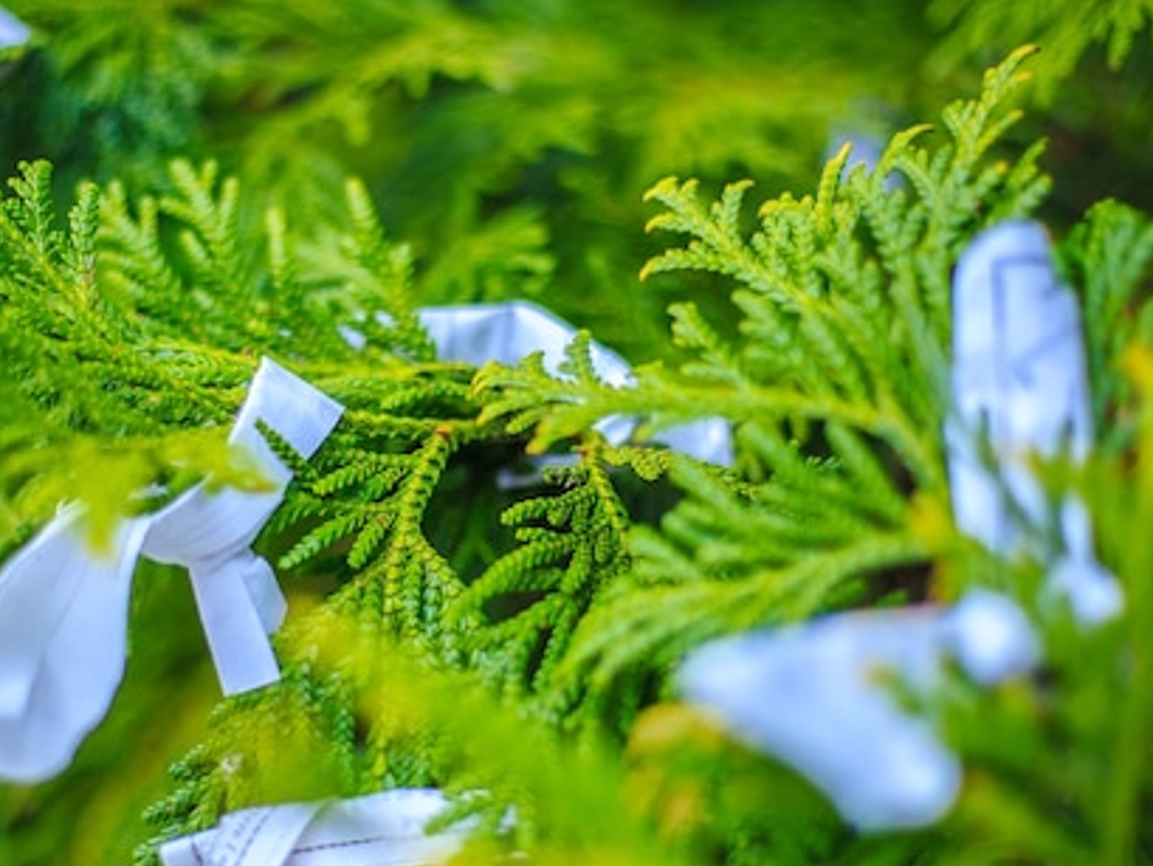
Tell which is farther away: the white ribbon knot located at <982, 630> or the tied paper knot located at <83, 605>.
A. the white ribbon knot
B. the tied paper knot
B

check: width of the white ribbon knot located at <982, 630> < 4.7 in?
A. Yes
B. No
A

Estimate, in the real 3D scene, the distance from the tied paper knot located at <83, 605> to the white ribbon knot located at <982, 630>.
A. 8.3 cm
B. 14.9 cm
B

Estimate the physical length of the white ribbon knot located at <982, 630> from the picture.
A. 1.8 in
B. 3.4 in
B

